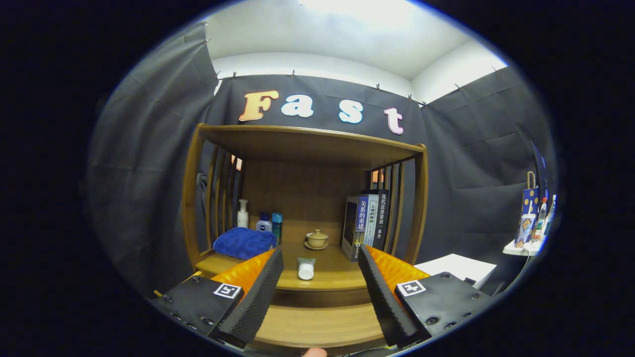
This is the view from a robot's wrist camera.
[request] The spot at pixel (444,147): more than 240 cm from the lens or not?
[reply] No
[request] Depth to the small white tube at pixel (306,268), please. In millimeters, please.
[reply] I'd say 353 mm.
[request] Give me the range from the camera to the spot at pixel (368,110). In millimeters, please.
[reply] I'd say 1364 mm.
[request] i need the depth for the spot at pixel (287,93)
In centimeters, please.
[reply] It's roughly 125.9 cm from the lens.
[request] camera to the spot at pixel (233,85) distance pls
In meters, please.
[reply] That's 1.178 m.
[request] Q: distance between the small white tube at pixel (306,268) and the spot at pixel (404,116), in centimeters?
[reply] Best guess: 177.6 cm.
